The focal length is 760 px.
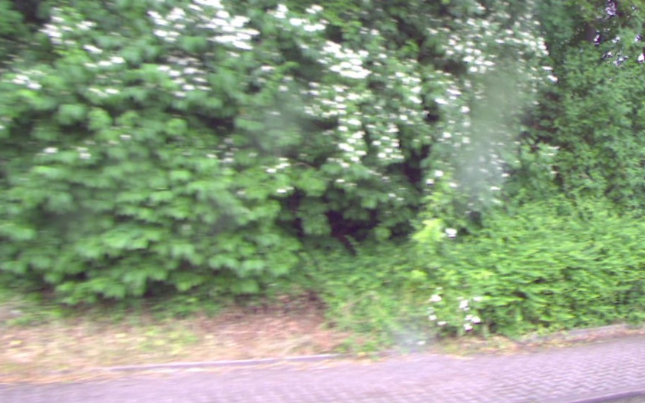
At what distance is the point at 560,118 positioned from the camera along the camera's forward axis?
430 inches

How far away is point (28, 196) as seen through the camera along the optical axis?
716 centimetres

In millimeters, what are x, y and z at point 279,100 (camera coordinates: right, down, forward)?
(-439, -1008, 7937)

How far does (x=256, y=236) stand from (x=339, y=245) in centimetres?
152

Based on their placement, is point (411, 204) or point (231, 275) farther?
point (411, 204)

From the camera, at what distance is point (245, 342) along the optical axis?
7.49 metres

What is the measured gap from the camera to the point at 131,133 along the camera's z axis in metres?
7.19

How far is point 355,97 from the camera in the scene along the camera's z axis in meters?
7.96

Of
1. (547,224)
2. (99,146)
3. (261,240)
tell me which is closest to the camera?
(99,146)

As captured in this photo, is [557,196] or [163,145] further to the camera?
[557,196]

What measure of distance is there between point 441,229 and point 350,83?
188 centimetres

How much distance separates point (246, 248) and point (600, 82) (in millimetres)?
6763

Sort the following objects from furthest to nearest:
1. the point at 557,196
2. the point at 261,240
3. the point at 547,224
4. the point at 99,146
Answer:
the point at 557,196 > the point at 547,224 > the point at 261,240 > the point at 99,146

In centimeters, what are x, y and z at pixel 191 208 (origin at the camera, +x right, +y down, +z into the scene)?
(-125, 7, 735)

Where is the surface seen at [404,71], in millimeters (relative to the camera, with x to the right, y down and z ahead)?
(915, -1400, 8534)

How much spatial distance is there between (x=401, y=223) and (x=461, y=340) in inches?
66.9

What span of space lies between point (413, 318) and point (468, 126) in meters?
2.26

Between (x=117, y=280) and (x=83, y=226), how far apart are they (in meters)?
0.62

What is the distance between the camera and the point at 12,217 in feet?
24.2

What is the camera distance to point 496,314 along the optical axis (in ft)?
28.8

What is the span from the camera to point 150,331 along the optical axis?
743 cm

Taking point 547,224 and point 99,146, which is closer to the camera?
point 99,146

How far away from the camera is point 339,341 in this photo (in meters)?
7.56
